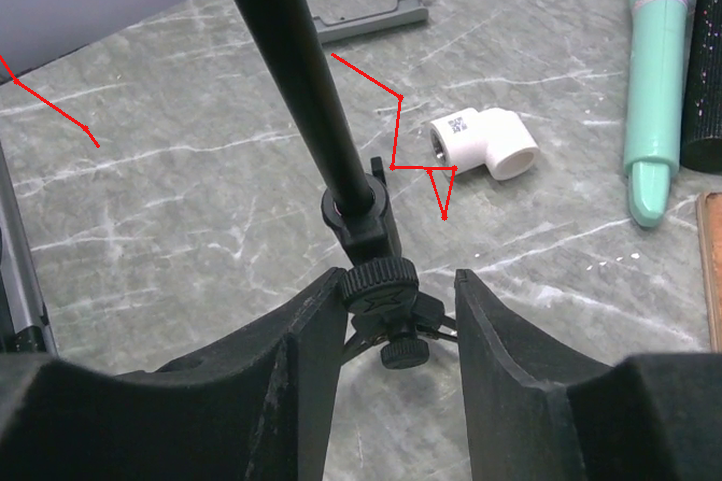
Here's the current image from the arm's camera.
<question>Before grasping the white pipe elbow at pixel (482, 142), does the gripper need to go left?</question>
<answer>no</answer>
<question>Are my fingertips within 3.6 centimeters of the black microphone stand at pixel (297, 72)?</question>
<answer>no</answer>
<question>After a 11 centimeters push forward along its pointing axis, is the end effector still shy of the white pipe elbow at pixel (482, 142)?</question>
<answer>yes</answer>
